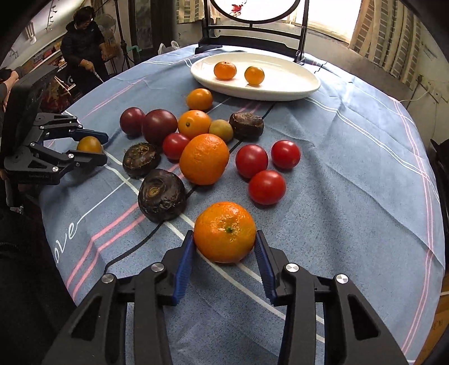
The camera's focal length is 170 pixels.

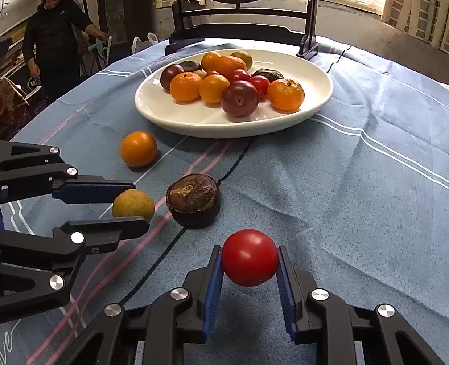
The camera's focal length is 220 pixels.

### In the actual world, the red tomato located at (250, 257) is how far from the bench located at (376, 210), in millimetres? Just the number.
122

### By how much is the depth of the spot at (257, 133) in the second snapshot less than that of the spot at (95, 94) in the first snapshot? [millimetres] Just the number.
121

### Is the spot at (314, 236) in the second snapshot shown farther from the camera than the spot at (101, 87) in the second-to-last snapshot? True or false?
false

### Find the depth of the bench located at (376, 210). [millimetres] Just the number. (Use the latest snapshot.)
150

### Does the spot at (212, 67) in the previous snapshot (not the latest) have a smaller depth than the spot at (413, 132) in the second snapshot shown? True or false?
false

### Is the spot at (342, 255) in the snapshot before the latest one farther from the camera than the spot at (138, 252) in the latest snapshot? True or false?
false

